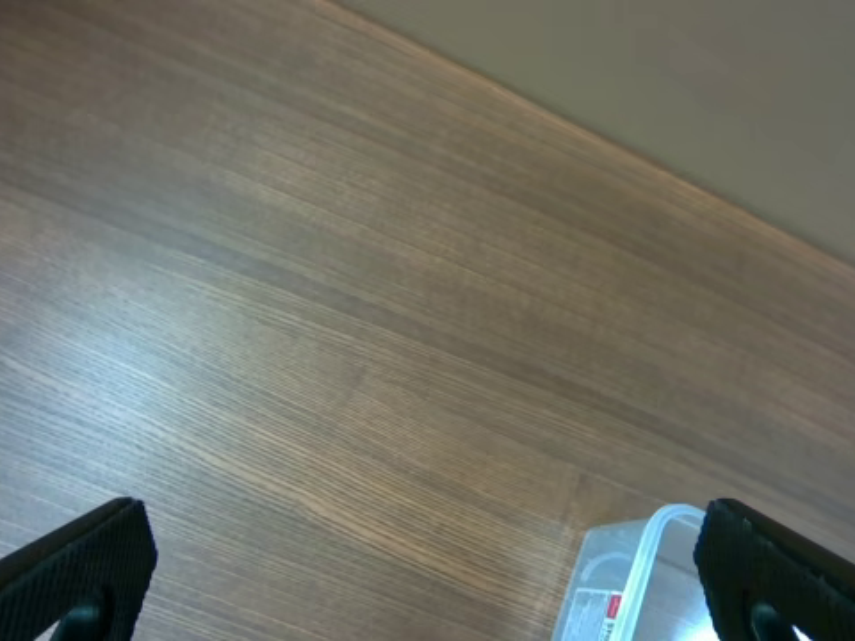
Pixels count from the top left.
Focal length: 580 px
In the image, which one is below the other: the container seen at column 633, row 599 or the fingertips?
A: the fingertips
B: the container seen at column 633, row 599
B
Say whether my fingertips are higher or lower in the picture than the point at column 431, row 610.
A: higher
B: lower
A
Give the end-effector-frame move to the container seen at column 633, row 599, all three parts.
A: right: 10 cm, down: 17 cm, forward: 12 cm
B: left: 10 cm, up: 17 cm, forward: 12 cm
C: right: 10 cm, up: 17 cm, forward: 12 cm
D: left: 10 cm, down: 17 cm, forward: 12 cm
A
